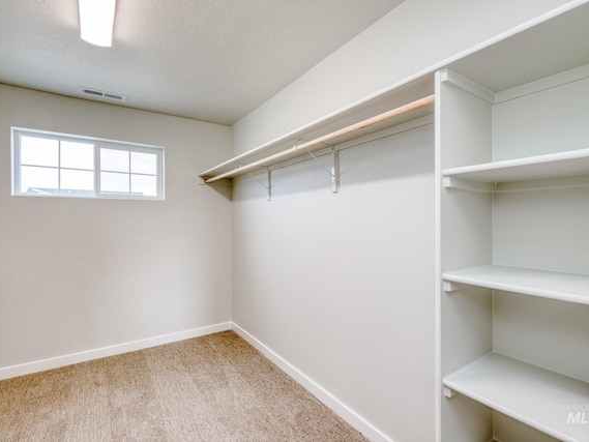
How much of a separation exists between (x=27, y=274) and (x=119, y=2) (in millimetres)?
2471

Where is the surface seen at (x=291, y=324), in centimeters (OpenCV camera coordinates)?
(-3, 91, 266)

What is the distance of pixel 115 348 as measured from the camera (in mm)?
3091

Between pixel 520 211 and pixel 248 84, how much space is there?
225cm

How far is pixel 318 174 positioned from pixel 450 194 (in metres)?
1.24

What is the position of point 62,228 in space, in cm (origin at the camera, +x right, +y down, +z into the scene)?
(-221, 7, 286)

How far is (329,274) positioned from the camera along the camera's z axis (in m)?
2.21

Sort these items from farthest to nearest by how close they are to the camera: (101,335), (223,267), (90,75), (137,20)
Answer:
(223,267), (101,335), (90,75), (137,20)

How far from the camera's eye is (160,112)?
3.31 metres

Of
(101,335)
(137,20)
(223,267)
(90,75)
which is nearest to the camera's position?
(137,20)

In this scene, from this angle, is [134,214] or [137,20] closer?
[137,20]

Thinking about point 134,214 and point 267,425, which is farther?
point 134,214

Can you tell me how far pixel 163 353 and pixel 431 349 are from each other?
268 centimetres

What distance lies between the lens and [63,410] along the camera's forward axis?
7.21 feet

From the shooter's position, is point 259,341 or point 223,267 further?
point 223,267

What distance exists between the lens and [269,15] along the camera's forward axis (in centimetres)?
178

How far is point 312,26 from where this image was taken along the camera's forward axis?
1.87 metres

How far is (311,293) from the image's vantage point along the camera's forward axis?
2.41 meters

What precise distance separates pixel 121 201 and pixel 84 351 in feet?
5.00

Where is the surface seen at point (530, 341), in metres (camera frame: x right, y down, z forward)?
(0.95, 0.49, 1.23)

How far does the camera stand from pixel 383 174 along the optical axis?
180 cm

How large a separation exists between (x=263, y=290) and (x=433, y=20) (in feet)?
8.36

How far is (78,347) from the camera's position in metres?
2.94
